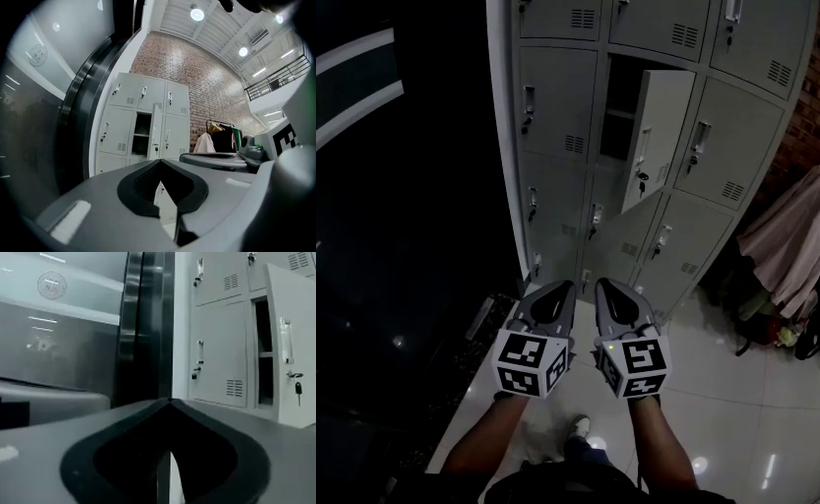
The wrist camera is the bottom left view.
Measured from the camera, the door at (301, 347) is 13 in away.
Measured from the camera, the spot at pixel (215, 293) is 27 in away.
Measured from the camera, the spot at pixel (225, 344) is 26 in away.
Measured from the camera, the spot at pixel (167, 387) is 30 in away.
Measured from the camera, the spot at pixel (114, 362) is 33 in away.
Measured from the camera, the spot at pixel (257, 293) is 21 in away.
